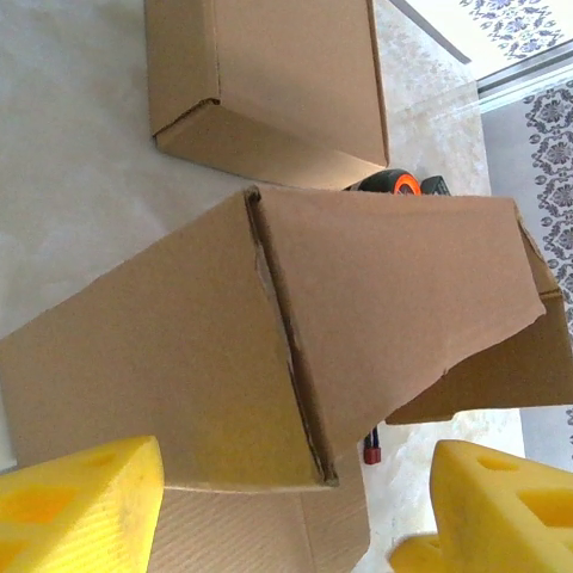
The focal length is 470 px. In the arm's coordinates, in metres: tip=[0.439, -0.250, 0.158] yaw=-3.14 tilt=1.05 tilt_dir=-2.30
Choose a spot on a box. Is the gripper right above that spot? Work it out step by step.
Box: pixel (267, 94)
Where the gripper would land: (25, 433)
Offset right in the image ≈ 0.069 m
Offset up in the image ≈ 0.162 m
Image right, in the arm's axes = (cos(yaw), sin(yaw)) = (cos(-3.14), sin(-3.14)) = (-1.000, -0.002)
Image up, in the arm's axes = (-sin(yaw), cos(yaw)) = (0.002, -1.000)
Move = offset right × image right + offset up × image up = 0.069 × (-1.000, -0.002) + 0.162 × (0.002, -1.000) = (-0.069, -0.162) m
Target = tip + move = (0.439, -0.250) + (-0.069, -0.162) = (0.370, -0.412) m
Distance to move = √((-0.069)² + (-0.162)²) = 0.176 m
Lined up (within 0.02 m)? 0.176 ≥ 0.02, so no
